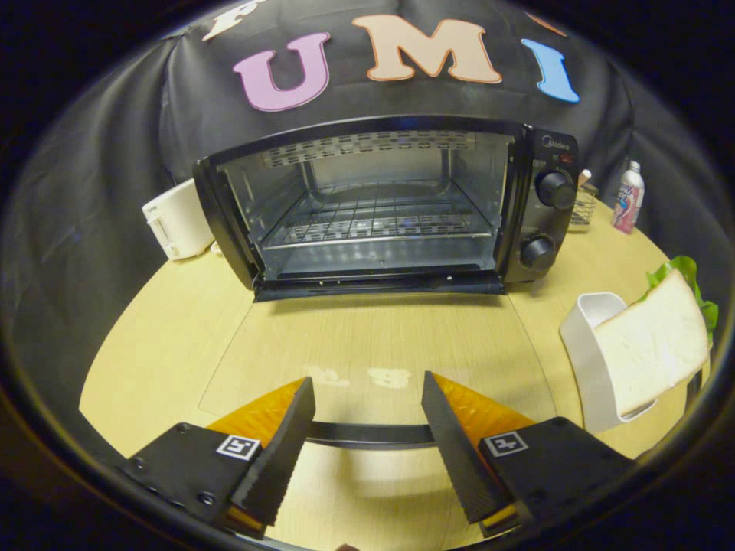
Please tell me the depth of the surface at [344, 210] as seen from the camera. Depth: 37.0 centimetres.
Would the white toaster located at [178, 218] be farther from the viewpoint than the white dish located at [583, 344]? yes
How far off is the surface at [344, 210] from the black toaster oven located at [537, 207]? About 27.2 centimetres apart.
